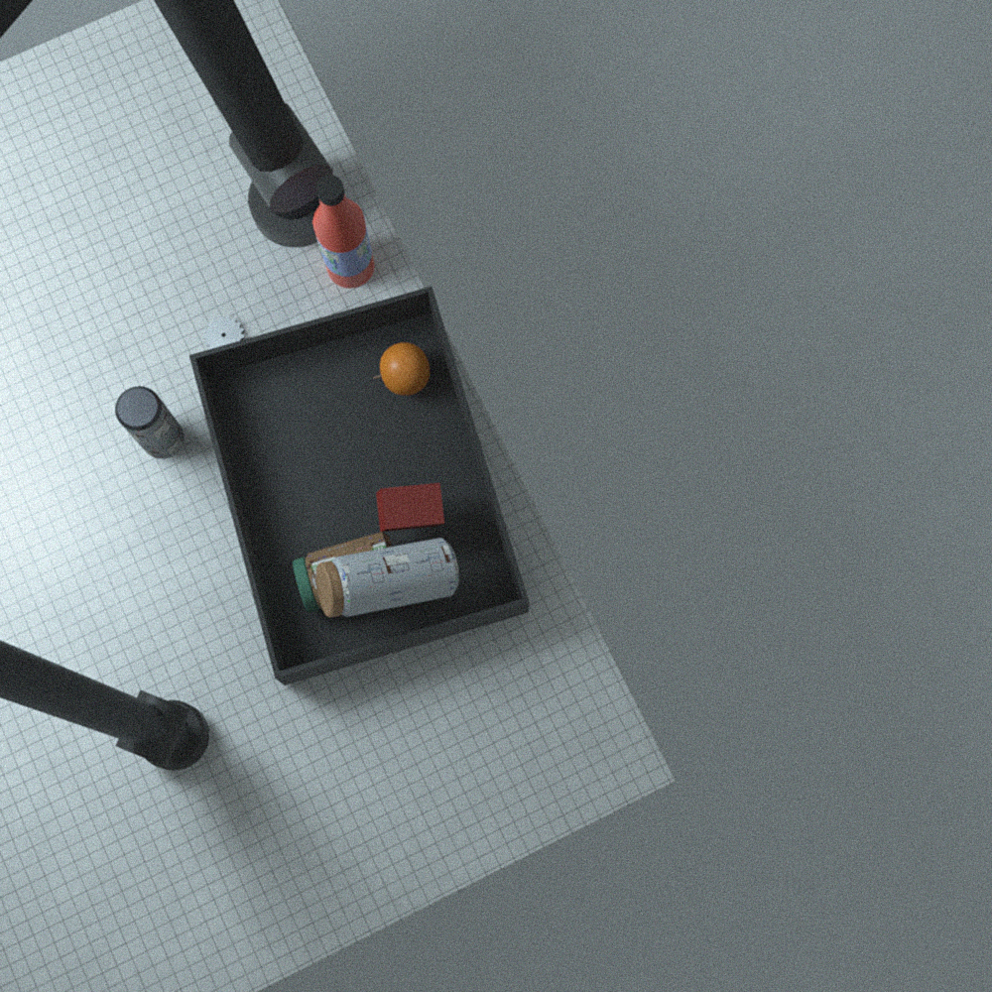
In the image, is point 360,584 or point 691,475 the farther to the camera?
point 691,475

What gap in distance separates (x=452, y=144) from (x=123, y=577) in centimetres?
127.0

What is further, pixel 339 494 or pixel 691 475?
pixel 691 475

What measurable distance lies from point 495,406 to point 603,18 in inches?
30.67

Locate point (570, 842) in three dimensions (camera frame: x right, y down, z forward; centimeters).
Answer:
(12.3, 56.8, 250.3)

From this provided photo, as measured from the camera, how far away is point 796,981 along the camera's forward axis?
2450 mm

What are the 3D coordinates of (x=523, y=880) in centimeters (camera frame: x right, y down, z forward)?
(4.4, 62.6, 249.0)

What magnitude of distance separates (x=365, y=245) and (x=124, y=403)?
34.0 cm

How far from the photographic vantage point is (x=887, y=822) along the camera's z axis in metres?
2.506

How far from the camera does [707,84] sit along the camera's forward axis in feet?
9.236

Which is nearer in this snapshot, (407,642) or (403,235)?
(407,642)

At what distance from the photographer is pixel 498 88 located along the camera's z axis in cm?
281.7

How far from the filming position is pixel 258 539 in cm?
183.4

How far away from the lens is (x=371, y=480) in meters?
1.849

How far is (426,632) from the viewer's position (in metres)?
1.734

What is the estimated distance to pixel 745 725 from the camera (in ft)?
8.348

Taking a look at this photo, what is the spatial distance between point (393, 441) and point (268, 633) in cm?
28.8
